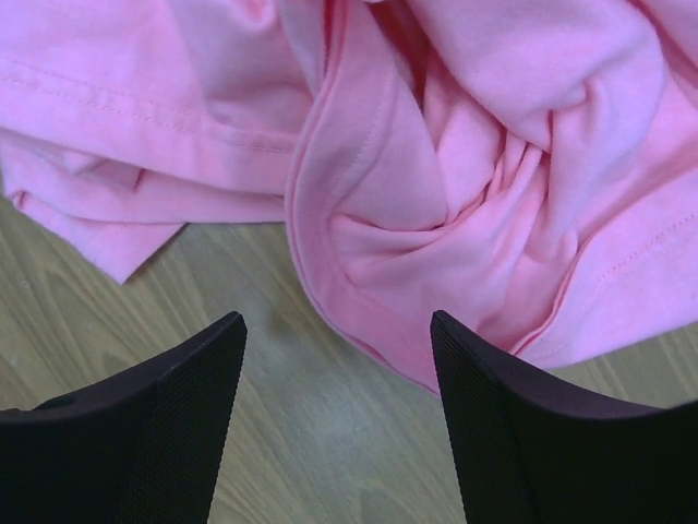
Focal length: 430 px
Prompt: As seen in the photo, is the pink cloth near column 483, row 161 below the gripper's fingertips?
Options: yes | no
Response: no

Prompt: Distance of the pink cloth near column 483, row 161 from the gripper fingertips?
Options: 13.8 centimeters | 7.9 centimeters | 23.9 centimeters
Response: 7.9 centimeters

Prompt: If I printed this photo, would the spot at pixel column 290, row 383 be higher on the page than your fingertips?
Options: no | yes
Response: no

